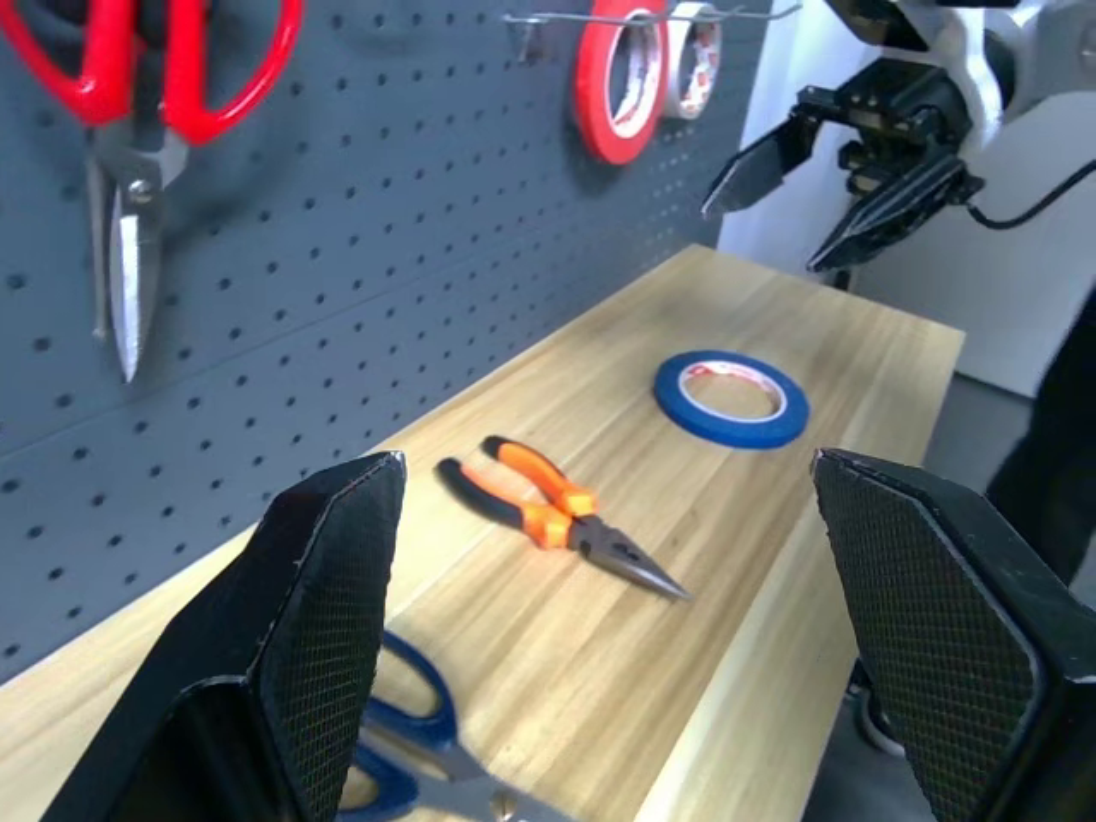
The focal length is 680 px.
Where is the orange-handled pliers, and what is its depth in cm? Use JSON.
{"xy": [565, 521], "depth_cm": 36.6}
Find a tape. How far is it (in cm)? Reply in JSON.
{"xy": [740, 432], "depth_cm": 45.2}
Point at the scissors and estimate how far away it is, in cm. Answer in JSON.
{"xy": [470, 795], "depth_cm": 25.1}
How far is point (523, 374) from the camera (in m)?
0.50
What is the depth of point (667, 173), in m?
0.61
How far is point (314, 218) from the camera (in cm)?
31.0
